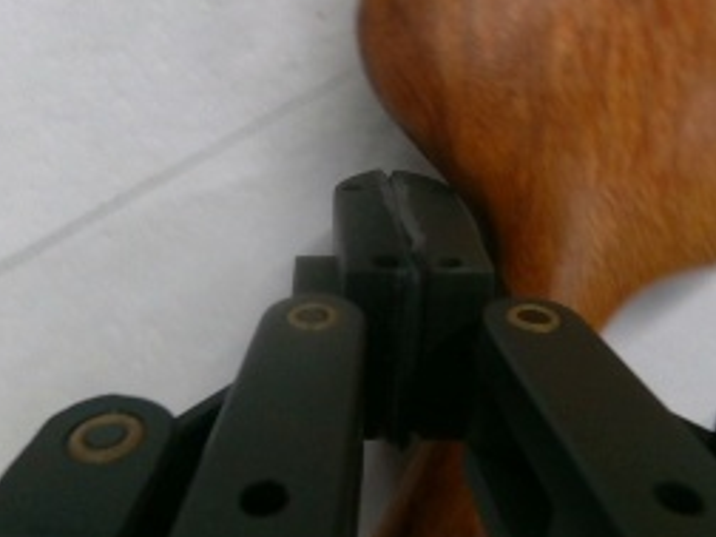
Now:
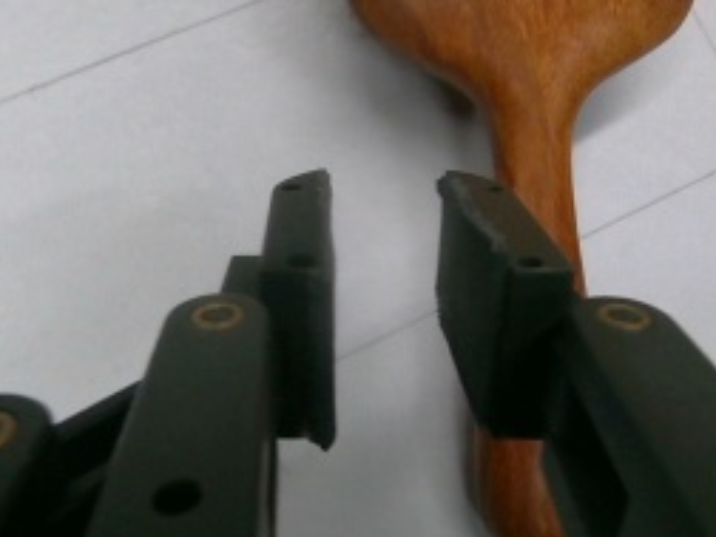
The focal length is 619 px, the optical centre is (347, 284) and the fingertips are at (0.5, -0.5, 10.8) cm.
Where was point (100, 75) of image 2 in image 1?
[56, 259]
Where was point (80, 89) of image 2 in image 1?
[28, 285]
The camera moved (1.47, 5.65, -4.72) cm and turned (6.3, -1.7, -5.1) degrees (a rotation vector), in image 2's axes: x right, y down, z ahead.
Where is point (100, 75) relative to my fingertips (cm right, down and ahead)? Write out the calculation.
In image 1: (56, 259)
Lens distortion: small
Without the rotation = (56, 259) rotated by (-6.3, 1.7, 5.1) degrees = (79, 302)
Parallax in y = 302 - 75 = 227 px
Pixels from centre = 302 - 284 = 18 px
Depth = (focal length × move down - pixels from centre × move ahead) / parallax = (619 × 5.65 - 18 × (-4.72)) / 227 = (3497.35 - (-84.96)) / 227 = 3582.31 / 227 = 15.8 cm
Right of the camera = (x - centre x) × depth / focal length = (100 - 347) × 15.8 / 619 = -6.3 cm
Down from the camera = (y - centre y) × depth / focal length = (75 - 284) × 15.8 / 619 = -5.3 cm
From the fingertips = (right, down, depth) - fingertips = (-6.3, -5.3, 15.8) - (0.5, -0.5, 10.8) = (-6.8, -4.8, 5.0) cm
If I closed now, would that point be between the fingertips? no
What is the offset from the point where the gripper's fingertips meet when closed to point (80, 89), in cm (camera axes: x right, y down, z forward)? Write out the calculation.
In image 1: (28, 285)
Lens distortion: small
Without the rotation = (28, 285) rotated by (-6.3, 1.7, 5.1) degrees = (48, 325)
Parallax in y = 325 - 89 = 236 px
Pixels from centre = 325 - 284 = 41 px
Depth = (focal length × move down - pixels from centre × move ahead) / parallax = (619 × 5.65 - 41 × (-4.72)) / 236 = (3497.35 - (-193.52)) / 236 = 3690.87 / 236 = 15.6 cm
Right of the camera = (x - centre x) × depth / focal length = (80 - 347) × 15.6 / 619 = -6.7 cm
Down from the camera = (y - centre y) × depth / focal length = (89 - 284) × 15.6 / 619 = -4.9 cm
From the fingertips = (right, down, depth) - fingertips = (-6.7, -4.9, 15.6) - (0.5, -0.5, 10.8) = (-7.2, -4.4, 4.8) cm
If I closed now, would that point be between the fingertips? no
